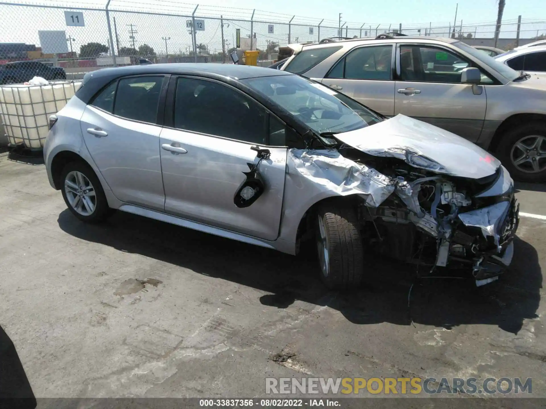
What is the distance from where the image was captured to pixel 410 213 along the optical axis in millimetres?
3088

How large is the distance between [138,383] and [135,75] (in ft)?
9.63

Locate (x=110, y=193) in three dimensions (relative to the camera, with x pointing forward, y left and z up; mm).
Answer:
(4449, 1631, 110)

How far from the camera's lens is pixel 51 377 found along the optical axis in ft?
8.77

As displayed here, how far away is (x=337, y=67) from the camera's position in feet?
21.7

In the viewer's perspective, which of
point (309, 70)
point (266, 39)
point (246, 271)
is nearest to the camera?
point (246, 271)

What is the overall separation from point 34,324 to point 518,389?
10.4 ft

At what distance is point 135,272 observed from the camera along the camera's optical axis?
3865 mm

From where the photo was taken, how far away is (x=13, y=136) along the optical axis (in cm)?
798

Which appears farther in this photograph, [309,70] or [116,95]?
[309,70]

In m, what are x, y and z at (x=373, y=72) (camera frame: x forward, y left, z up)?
(6.39, -1.44, 1.90)

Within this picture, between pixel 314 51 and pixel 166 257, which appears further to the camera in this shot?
pixel 314 51

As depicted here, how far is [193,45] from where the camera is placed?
547 inches

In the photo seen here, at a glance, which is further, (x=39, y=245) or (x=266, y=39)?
(x=266, y=39)

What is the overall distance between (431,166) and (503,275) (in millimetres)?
1244

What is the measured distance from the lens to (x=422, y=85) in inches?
237

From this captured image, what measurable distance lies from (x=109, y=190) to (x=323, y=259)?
233 centimetres

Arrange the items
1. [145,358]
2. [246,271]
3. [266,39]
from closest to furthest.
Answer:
[145,358] → [246,271] → [266,39]

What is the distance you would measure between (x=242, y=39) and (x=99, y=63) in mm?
6463

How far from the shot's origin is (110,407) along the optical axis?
2436 mm

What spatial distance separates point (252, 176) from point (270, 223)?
406mm

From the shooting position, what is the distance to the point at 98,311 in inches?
130

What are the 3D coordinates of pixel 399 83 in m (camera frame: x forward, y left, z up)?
(6.16, -1.75, 1.69)
